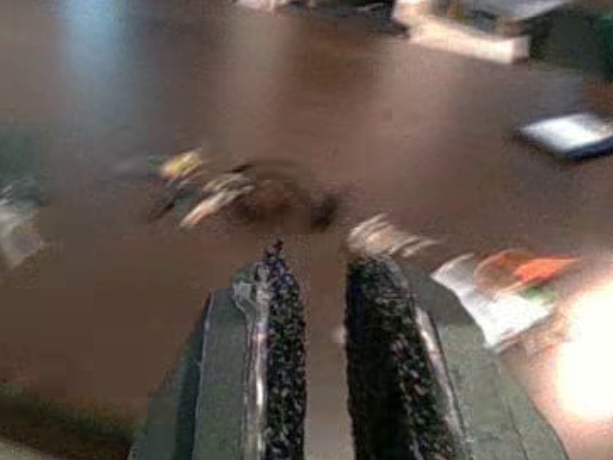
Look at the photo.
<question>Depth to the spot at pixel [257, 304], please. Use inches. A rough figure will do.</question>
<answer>3 inches</answer>
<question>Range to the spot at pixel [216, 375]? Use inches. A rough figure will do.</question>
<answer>3 inches</answer>
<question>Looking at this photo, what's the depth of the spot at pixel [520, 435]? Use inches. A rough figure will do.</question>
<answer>3 inches</answer>
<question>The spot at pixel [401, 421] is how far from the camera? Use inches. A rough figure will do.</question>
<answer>3 inches</answer>
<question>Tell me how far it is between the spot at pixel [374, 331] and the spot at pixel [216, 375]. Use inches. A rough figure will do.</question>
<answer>1 inch</answer>
